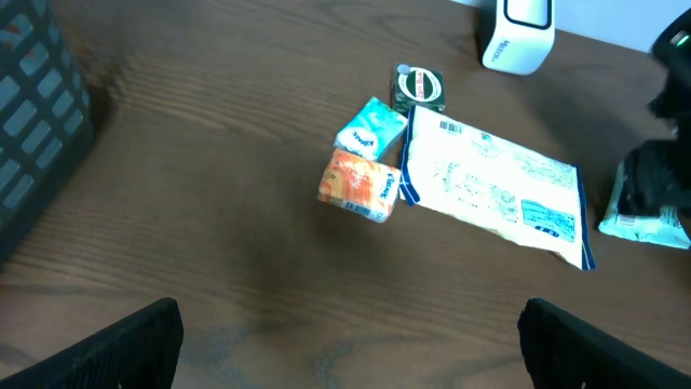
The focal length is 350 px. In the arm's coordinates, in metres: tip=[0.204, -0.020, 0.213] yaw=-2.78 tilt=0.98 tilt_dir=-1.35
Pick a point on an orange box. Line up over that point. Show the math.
Orange box: pixel (358, 185)
Where the gripper would land: (291, 365)
Gap right in the image ≈ 0.052 m
Gap up in the image ≈ 0.159 m
Image right, in the arm's axes = (cos(yaw), sin(yaw)) = (cos(-2.78), sin(-2.78)) = (-0.935, -0.354)
Image up, in the arm's axes = (-sin(yaw), cos(yaw)) = (0.354, -0.935)
Move = gap right × image right + gap up × image up = 0.052 × (-0.935, -0.354) + 0.159 × (0.354, -0.935) = (0.008, -0.167) m
New position = tip + move = (0.204, -0.020) + (0.008, -0.167) = (0.212, -0.187) m
Length of the move = √(0.008² + (-0.167)²) = 0.167 m
Lined up before moving (within 0.02 m)? 0.167 ≥ 0.02, so no
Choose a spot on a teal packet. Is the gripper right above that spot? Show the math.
Teal packet: pixel (368, 135)
Where the gripper would land: (291, 365)
Gap right in the image ≈ 0.061 m
Gap up in the image ≈ 0.218 m
Image right, in the arm's axes = (cos(yaw), sin(yaw)) = (cos(-2.78), sin(-2.78)) = (-0.935, -0.354)
Image up, in the arm's axes = (-sin(yaw), cos(yaw)) = (0.354, -0.935)
Move = gap right × image right + gap up × image up = 0.061 × (-0.935, -0.354) + 0.218 × (0.354, -0.935) = (0.020, -0.225) m
New position = tip + move = (0.204, -0.020) + (0.020, -0.225) = (0.224, -0.245) m
Length of the move = √(0.020² + (-0.225)²) = 0.226 m
Lined up (within 0.02 m)? 0.226 ≥ 0.02, so no
